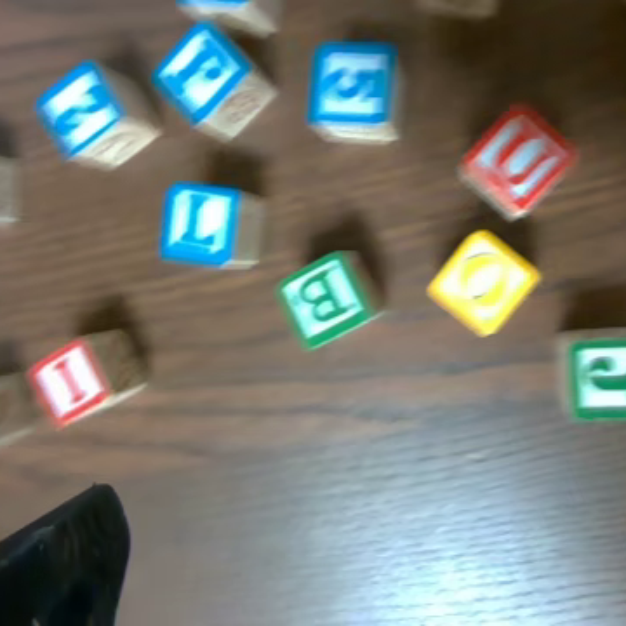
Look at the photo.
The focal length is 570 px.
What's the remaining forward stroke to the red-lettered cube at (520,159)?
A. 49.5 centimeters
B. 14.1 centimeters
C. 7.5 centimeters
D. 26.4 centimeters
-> B
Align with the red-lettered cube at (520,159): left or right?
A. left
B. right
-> B
